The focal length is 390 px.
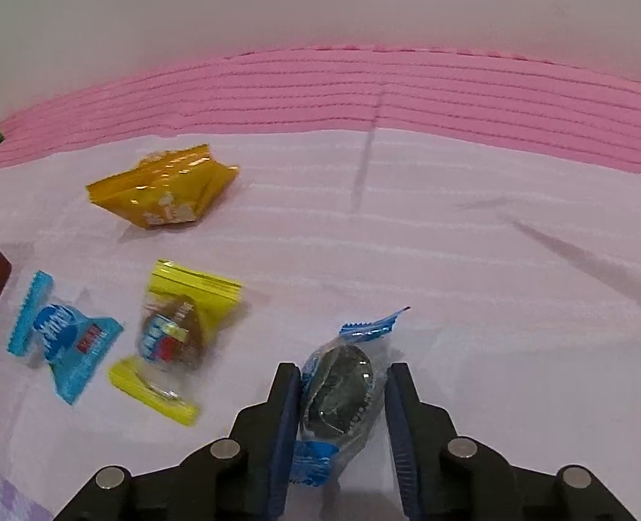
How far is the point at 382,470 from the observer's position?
10.7 cm

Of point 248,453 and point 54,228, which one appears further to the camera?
point 54,228

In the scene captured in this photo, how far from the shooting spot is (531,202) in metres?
0.171

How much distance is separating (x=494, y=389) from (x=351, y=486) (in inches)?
2.28

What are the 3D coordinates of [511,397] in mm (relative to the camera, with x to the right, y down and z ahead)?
(64, 46, 115)

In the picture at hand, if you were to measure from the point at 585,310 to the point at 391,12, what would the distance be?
0.938ft

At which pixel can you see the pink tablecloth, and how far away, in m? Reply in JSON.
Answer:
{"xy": [533, 289], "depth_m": 0.140}

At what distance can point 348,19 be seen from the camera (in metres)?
0.297

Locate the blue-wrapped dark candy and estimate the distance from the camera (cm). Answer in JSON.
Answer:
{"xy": [338, 396], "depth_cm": 10.2}

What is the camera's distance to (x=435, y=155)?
0.203 m

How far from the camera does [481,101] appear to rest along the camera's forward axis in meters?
0.241

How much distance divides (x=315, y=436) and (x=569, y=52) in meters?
0.366

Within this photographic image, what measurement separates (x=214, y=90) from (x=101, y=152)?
0.106 m

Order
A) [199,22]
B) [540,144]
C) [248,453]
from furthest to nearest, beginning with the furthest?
[199,22], [540,144], [248,453]

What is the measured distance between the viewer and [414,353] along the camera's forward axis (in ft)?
0.431

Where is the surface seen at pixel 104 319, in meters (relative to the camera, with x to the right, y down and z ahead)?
(-0.095, 0.025, 0.151)

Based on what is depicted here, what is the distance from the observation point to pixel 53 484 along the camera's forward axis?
0.360 feet

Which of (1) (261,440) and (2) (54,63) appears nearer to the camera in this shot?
(1) (261,440)

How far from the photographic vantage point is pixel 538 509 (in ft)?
0.188
